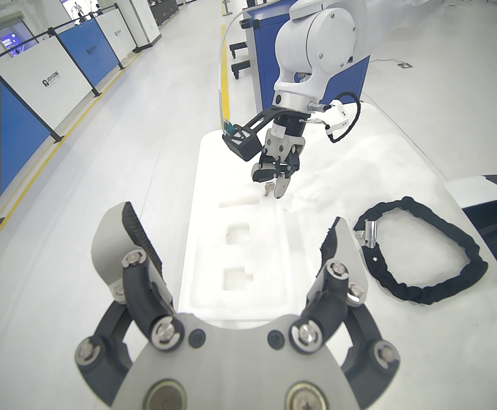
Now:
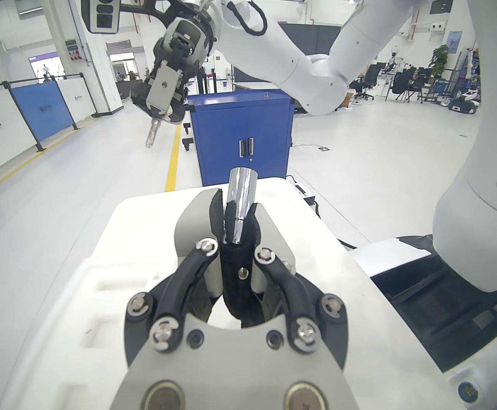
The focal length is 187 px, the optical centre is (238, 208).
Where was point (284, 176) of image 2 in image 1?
[357, 102]
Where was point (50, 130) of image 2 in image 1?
[101, 73]
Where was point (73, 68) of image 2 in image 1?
[107, 0]
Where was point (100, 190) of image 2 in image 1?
[161, 129]
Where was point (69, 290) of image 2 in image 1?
[197, 207]
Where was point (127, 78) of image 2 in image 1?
[157, 0]
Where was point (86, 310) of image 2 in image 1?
[216, 219]
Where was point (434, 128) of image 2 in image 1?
out of view
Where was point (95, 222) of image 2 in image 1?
[165, 160]
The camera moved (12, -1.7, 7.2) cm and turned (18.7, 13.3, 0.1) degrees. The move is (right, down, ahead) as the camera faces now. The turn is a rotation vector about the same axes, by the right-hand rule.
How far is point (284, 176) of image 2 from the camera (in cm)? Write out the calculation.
In image 1: (357, 102)
Lens distortion: too large to triangulate
Depth by eye ≈ 139.5 cm
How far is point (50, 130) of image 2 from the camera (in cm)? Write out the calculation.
In image 1: (101, 73)
Lens distortion: too large to triangulate
Depth by eye ≈ 353.3 cm
